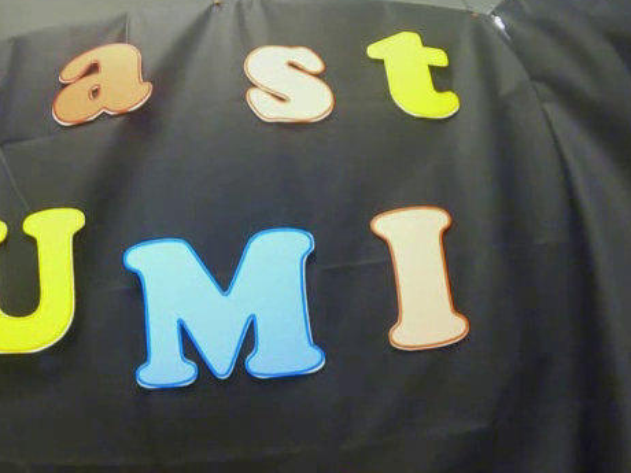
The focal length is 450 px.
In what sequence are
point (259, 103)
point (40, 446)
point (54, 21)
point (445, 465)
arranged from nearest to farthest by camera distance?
1. point (40, 446)
2. point (445, 465)
3. point (259, 103)
4. point (54, 21)

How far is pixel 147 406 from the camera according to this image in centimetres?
68.7

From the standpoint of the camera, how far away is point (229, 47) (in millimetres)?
909

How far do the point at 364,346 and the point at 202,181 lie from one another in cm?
46.3

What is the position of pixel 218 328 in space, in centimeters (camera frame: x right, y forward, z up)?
(-17.0, 75.0, -18.4)

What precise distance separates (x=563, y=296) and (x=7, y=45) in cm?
143.9

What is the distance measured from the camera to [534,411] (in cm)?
79.5

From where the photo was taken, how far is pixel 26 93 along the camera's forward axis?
784 mm

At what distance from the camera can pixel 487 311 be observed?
0.843 meters

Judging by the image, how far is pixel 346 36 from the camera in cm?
97.3

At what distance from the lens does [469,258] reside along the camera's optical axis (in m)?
0.866

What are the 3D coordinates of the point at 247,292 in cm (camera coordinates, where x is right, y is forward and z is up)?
(-12.1, 77.6, -11.4)

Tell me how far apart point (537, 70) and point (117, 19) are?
103.9 cm

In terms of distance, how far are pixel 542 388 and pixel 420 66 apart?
0.852 meters

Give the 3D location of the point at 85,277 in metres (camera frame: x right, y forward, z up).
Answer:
(-0.420, 0.727, -0.077)

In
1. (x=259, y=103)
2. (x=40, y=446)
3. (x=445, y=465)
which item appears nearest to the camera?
(x=40, y=446)

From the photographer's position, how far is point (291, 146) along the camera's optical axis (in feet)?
2.849

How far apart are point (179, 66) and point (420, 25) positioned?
2.072 feet

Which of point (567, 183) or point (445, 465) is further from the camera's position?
point (567, 183)

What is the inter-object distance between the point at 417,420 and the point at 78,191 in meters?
0.827

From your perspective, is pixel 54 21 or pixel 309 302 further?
pixel 54 21

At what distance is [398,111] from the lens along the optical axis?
0.931 metres

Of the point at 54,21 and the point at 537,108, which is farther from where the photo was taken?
the point at 54,21
